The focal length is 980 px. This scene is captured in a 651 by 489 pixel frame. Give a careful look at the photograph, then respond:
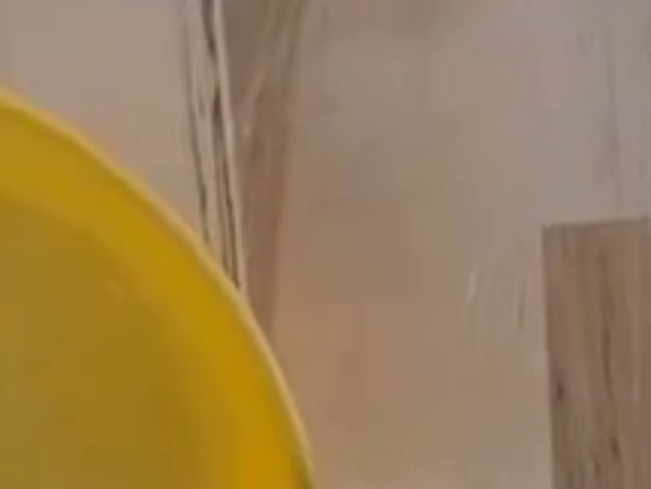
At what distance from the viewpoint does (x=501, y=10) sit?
153 millimetres

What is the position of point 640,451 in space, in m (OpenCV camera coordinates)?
(0.049, 0.032, 0.155)

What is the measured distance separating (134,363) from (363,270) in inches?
1.51

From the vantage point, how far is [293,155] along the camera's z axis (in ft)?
0.504

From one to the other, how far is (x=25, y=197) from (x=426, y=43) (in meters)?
0.064

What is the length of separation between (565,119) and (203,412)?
7.0 cm

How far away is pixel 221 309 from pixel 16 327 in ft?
0.105

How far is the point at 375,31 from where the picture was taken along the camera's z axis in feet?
0.501

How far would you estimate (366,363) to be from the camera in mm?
154

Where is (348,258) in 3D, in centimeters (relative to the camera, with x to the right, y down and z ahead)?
(0.3, 0.2, 15.4)

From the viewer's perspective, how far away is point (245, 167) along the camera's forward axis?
6.05 inches

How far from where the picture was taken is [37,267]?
146mm

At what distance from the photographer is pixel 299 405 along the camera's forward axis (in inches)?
6.09

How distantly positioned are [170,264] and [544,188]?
5.7 cm

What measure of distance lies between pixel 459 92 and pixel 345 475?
0.062 metres

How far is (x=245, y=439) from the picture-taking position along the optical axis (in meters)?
0.149

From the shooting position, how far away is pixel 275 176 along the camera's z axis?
15.4 cm

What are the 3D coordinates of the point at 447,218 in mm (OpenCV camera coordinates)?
(18, -3, 154)
